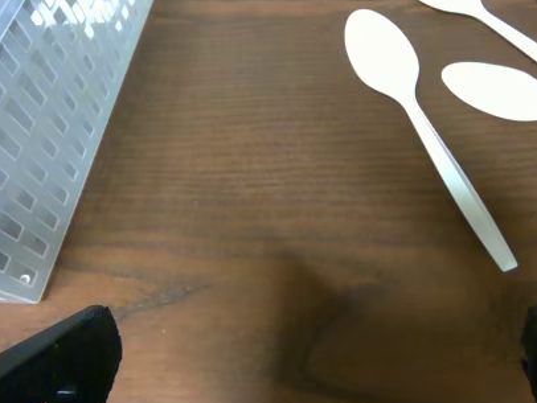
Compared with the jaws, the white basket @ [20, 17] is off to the left.
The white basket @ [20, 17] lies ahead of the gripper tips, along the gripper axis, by 12 centimetres.
